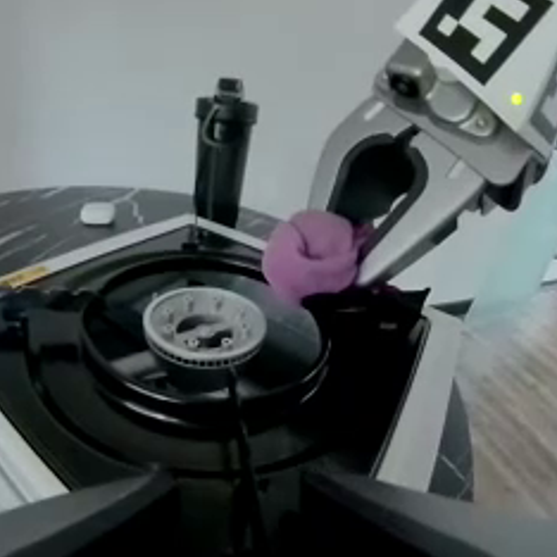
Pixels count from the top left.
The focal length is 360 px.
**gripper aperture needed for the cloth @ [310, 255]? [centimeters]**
5.6 centimeters

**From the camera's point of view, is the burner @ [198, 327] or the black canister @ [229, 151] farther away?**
The black canister

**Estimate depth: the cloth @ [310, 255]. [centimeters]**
19.0 centimeters

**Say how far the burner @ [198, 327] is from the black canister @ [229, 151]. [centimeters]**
35.1 centimeters

